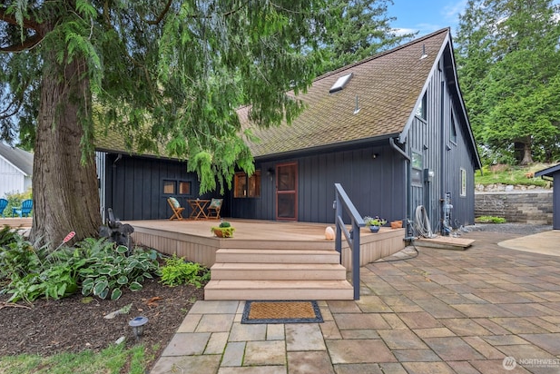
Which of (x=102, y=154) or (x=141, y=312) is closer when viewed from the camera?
(x=141, y=312)

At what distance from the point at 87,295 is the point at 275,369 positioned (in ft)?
7.81

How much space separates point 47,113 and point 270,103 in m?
3.06

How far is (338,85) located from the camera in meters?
8.81

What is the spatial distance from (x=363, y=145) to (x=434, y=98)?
3187mm

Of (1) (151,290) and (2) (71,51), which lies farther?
(1) (151,290)

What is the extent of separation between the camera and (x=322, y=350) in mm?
1956

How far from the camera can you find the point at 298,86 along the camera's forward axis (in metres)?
3.87

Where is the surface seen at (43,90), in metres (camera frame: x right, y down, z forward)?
(-3.28, -1.34, 3.72)

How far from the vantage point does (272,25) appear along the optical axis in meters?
2.84

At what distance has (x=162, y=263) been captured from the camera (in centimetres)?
410

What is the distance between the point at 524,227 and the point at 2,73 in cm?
1602

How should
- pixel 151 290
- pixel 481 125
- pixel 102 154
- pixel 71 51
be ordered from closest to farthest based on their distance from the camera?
pixel 71 51
pixel 151 290
pixel 102 154
pixel 481 125

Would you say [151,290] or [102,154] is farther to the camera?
[102,154]

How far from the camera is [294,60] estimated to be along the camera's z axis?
3605mm

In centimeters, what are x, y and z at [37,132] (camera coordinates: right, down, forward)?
(-337, -75, 374)

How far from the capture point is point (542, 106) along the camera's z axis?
15.6 metres

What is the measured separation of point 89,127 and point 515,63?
2229 centimetres

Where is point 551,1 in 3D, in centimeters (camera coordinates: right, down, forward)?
(1690, -1156, 1671)

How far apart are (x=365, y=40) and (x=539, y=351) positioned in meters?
18.7

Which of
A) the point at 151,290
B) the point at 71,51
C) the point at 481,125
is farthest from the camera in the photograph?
the point at 481,125

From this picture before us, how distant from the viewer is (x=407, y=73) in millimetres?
6977

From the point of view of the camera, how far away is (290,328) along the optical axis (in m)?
2.31
